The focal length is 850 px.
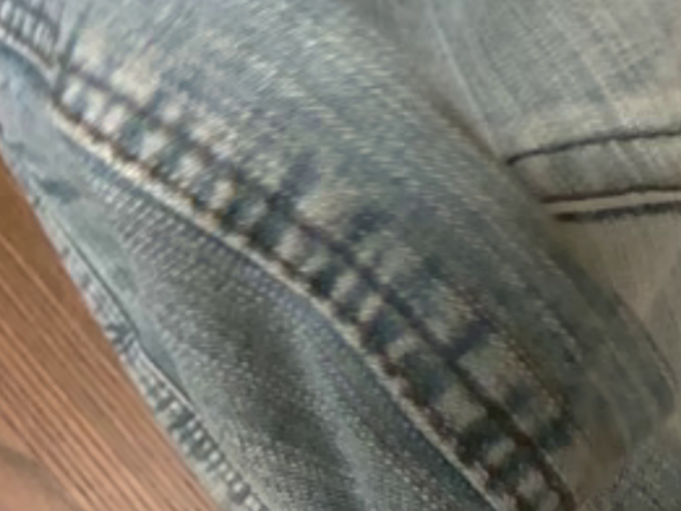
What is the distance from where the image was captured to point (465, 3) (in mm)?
211

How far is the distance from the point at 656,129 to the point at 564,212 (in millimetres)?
28

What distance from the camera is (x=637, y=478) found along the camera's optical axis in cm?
18.5

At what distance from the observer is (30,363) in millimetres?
255

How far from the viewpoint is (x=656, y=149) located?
7.68 inches

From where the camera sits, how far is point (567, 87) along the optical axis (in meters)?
0.200

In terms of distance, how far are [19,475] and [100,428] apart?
3.1 centimetres

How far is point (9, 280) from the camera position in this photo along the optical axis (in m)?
0.259

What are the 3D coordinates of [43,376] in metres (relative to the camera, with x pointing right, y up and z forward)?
(-0.087, -0.036, 0.253)

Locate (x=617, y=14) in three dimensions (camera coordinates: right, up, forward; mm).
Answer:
(65, 57, 200)

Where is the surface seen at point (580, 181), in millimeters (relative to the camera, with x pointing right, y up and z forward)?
(56, 17, 197)

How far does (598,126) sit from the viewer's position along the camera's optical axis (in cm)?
19.7

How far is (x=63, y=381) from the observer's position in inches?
9.88

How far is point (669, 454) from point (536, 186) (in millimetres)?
70

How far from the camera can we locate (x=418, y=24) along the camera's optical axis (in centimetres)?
21.4
